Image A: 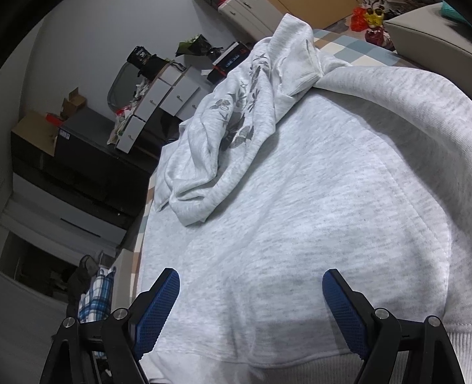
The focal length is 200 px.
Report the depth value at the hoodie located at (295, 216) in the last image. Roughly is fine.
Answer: 6 inches
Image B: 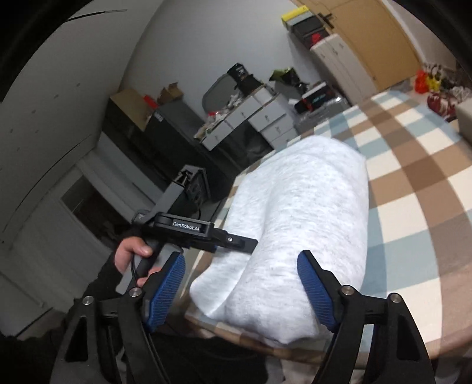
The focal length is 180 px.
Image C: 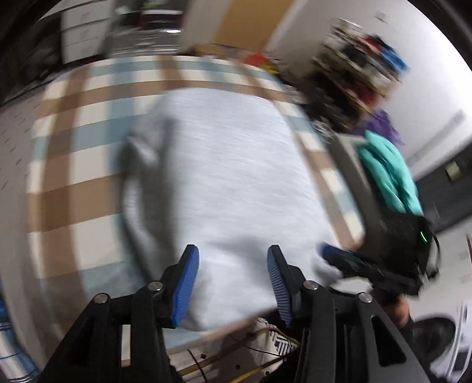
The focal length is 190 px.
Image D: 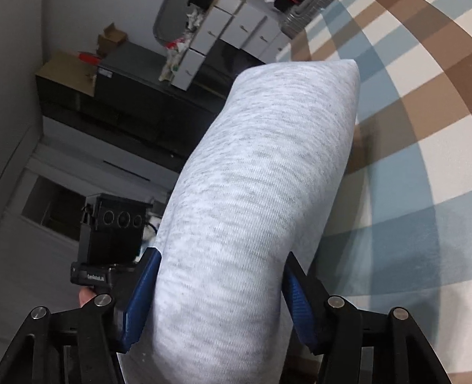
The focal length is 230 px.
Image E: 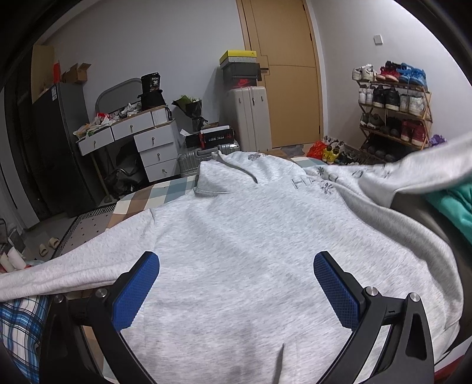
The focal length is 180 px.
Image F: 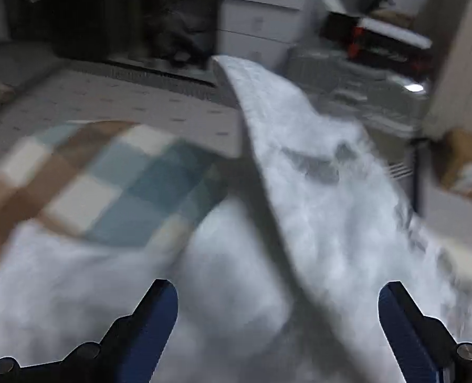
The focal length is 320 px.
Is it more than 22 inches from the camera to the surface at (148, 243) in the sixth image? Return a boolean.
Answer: false
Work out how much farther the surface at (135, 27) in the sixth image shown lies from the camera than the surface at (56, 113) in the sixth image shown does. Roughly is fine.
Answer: 12 inches
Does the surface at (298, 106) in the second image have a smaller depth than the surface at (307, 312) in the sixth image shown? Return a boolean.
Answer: false
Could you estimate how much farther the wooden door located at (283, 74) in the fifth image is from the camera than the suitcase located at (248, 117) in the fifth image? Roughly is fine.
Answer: 10 inches
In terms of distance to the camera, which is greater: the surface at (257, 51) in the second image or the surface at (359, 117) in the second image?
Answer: the surface at (257, 51) in the second image
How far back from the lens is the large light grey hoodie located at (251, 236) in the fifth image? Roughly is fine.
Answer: 12 inches
